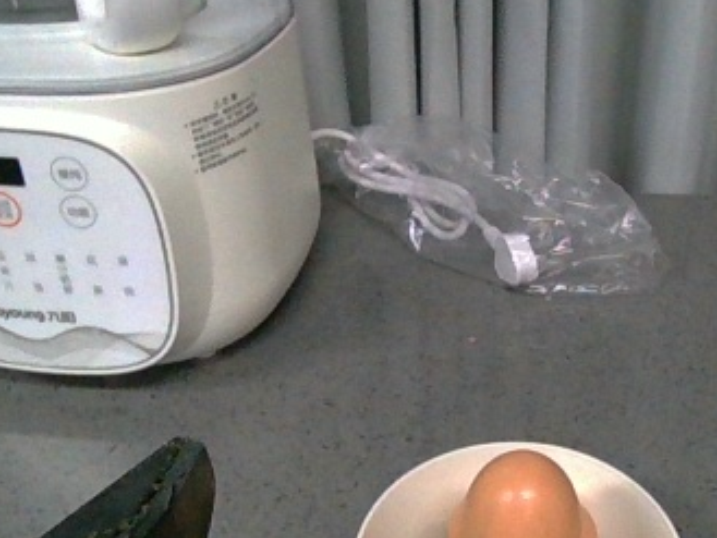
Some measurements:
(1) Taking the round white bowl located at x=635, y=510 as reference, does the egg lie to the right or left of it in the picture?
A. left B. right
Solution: A
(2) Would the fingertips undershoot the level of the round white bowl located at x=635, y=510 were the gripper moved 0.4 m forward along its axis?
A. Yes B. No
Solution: B
